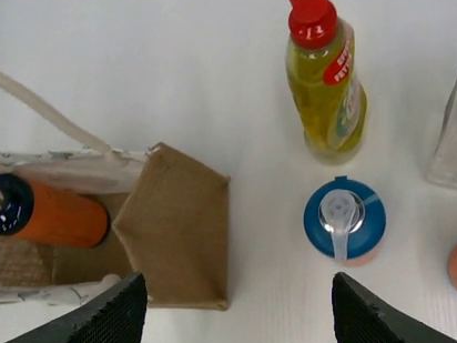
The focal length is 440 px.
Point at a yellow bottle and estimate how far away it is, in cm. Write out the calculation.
Location: (328, 92)
Edges: (288, 83), (354, 69)
Size in the image = sqrt((354 - 288)**2 + (83 - 69)**2) = 67 px
True size ~ 4.6 cm
Depth = focal length * true size / size in the image = 440 * 4.6 / 67 = 30.2 cm
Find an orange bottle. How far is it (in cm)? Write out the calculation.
Location: (12, 207)
Edges: (23, 239), (31, 180)
Size in the image = sqrt((31 - 23)**2 + (239 - 180)**2) = 60 px
True size ~ 5.3 cm
Depth = focal length * true size / size in the image = 440 * 5.3 / 60 = 38.9 cm
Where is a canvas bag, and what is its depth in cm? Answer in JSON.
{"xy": [165, 201], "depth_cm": 36.1}
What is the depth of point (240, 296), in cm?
44.6
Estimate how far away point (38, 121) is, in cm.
55.0
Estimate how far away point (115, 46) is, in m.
0.536
